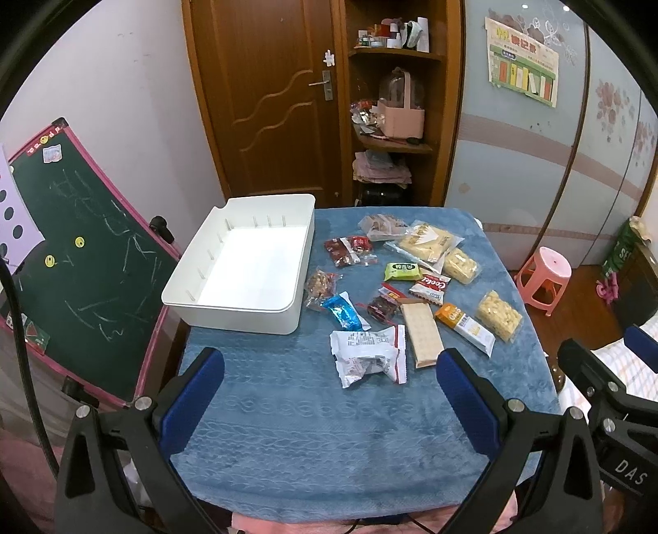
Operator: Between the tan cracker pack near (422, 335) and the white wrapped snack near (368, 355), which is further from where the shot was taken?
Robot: The tan cracker pack is further.
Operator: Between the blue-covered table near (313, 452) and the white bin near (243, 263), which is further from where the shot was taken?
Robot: The white bin is further.
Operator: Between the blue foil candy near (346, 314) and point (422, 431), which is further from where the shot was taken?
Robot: The blue foil candy near (346, 314) is further.
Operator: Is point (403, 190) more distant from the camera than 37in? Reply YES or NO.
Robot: YES
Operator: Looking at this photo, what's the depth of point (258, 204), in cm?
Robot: 56.9cm, roughly.
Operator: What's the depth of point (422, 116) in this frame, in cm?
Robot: Its depth is about 85.2cm.
